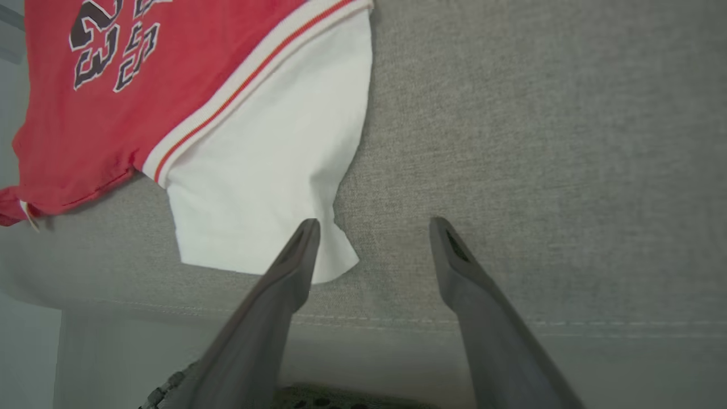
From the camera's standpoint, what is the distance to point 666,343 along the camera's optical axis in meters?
0.092

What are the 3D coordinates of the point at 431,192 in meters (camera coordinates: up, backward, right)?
(0.004, -0.119, 0.029)

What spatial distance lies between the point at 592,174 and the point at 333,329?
129mm

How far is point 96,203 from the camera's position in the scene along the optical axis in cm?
21.9

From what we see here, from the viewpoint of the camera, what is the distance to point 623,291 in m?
0.096

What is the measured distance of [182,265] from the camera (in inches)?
7.10

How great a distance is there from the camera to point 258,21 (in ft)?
0.466

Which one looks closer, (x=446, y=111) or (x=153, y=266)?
(x=446, y=111)

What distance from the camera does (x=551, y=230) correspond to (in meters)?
0.104

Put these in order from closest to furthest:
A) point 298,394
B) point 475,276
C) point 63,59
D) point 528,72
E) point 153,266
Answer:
point 475,276 < point 528,72 < point 298,394 < point 153,266 < point 63,59

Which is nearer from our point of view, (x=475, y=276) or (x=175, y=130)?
(x=475, y=276)

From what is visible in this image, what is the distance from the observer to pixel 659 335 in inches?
3.64

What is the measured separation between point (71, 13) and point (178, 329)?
0.328m

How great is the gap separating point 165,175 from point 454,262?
164mm

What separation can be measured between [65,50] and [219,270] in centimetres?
28.9

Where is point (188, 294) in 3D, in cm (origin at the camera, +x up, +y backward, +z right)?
(-6.0, -18.0, -11.4)

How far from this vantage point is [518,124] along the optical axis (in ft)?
0.350

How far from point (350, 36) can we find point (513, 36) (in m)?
0.068

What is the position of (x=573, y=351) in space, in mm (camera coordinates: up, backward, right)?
(-56, -102, 79)

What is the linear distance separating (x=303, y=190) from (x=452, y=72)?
0.082 m

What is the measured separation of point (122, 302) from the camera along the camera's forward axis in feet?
0.691

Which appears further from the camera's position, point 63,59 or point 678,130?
point 63,59

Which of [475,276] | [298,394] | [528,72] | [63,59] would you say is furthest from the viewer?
[63,59]
